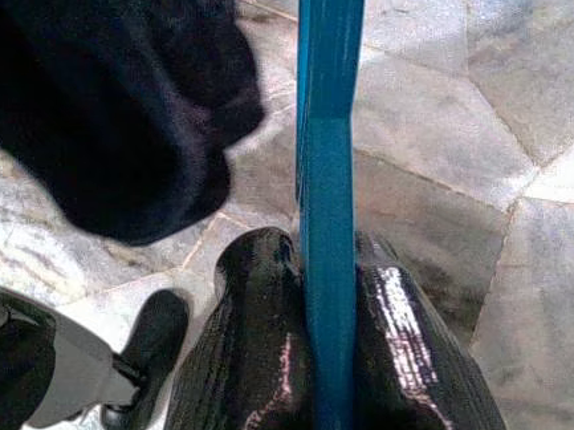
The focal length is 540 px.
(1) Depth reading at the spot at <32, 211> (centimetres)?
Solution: 76.4 cm, roughly.
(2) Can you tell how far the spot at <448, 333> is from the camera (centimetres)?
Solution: Around 6.8 cm.
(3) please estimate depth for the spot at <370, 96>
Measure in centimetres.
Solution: Looks like 75.4 cm.
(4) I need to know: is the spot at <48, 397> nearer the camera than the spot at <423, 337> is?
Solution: No.
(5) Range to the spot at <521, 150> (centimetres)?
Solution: 70.5 cm from the camera.
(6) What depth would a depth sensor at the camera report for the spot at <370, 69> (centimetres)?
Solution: 76.6 cm.
